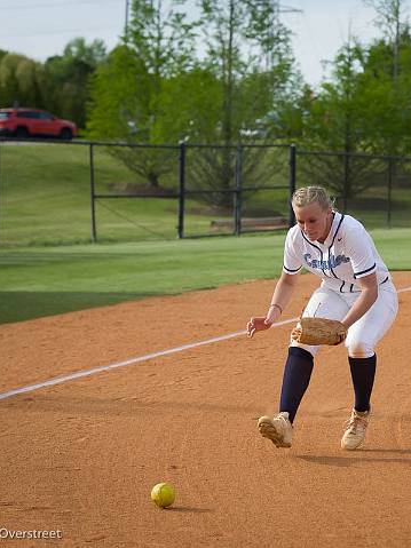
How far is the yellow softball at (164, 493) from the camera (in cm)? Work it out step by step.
Edges: (163, 482), (163, 508)
Physical size: about 13.7 cm
Size in the image = 508 - 482 = 26 px
Focal length: about 1000 px
Distance = focal length * physical size / size in the image = 1000 * 13.7 / 26 = 526.9 cm
